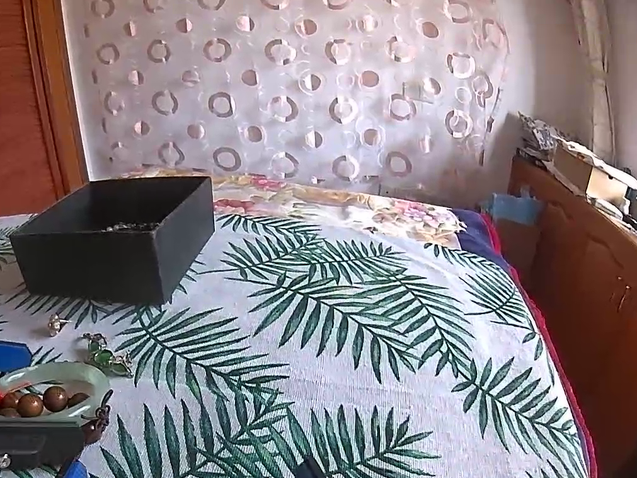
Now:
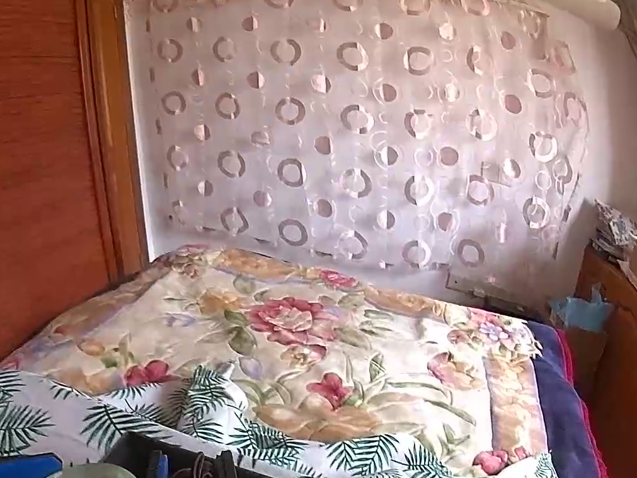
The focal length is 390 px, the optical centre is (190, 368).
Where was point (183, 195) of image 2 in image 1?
[121, 137]
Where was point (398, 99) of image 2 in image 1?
[318, 31]
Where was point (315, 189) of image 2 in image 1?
[245, 118]
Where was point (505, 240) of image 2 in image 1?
[430, 150]
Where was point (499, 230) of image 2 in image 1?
[424, 141]
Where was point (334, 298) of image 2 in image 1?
[265, 197]
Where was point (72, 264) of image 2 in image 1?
[25, 192]
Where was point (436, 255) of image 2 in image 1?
[365, 168]
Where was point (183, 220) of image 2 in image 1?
[123, 160]
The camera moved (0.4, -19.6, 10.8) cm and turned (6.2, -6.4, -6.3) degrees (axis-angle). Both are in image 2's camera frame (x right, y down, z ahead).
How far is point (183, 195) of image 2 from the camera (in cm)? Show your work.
In image 1: (121, 137)
Lens distortion: too large to triangulate
Depth by eye ≈ 203.2 cm
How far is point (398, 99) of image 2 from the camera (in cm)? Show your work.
In image 1: (318, 31)
Lens distortion: too large to triangulate
Depth by eye ≈ 122.5 cm
